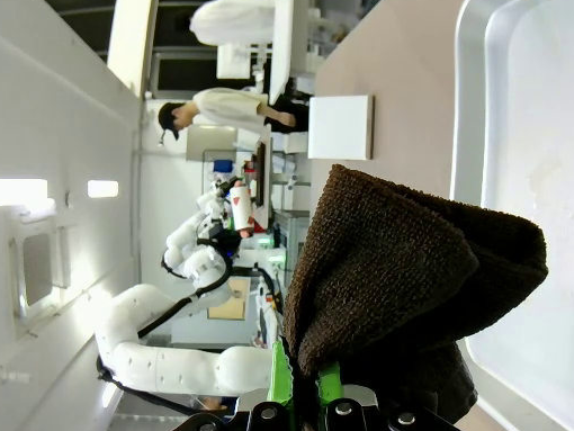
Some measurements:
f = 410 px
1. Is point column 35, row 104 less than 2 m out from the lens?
Nope
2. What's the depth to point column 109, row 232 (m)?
4.5
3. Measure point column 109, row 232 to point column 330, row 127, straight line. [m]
4.4
